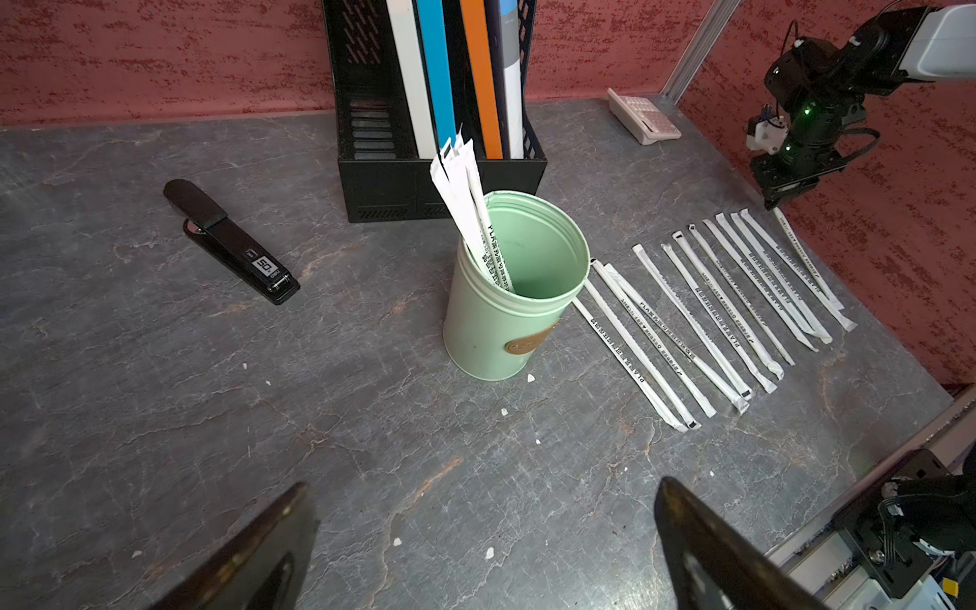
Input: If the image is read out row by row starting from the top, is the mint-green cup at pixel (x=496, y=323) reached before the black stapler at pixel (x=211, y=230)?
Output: no
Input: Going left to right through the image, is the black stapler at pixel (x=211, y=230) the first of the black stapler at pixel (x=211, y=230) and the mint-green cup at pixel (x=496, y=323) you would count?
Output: yes
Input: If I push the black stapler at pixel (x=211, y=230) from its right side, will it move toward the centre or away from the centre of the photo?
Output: away from the centre
